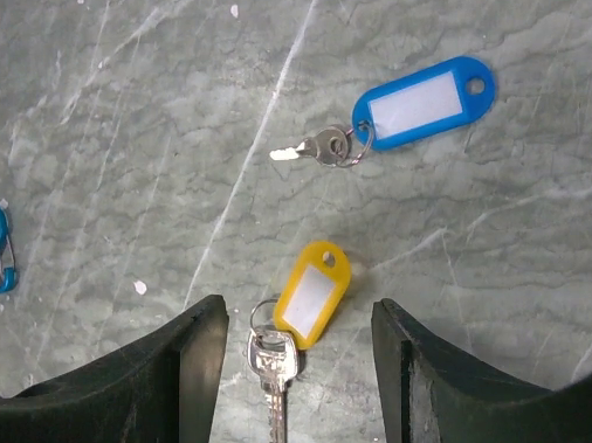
**Scanning the image like a line of English text, which would you come to first, the yellow key tag at 314,291 or the blue plastic tag at 441,98?**
the yellow key tag

**Counting items across the picture from one side, which side, right or left, should you count from for the blue plastic tag at 441,98 to be counted after the yellow key tag at 314,291?**
left

**Plotting raw top-origin pixel (x, y) centers on a standard y-up chart, which point sits nearer the chart's bottom, the blue plastic tag at 441,98 or the yellow key tag at 314,291?**
the blue plastic tag

